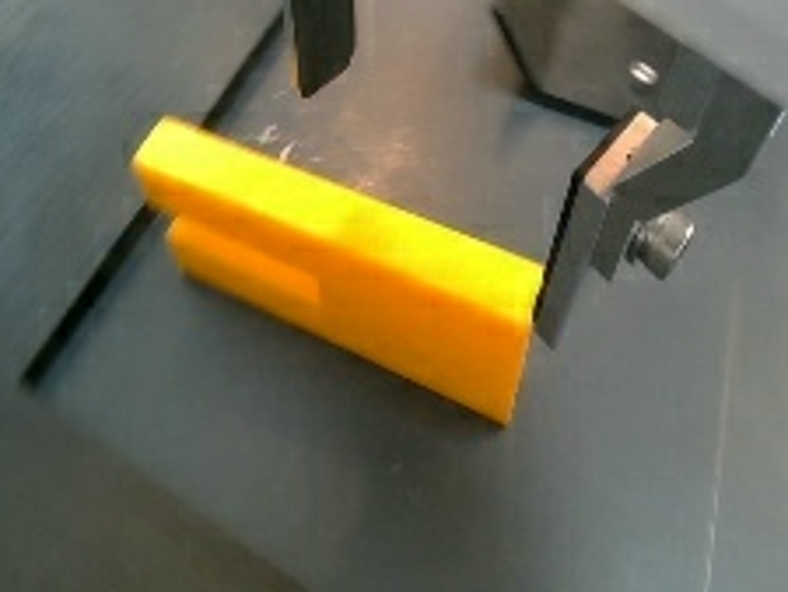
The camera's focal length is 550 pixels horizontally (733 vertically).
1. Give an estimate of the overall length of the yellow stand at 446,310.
14.8 centimetres.
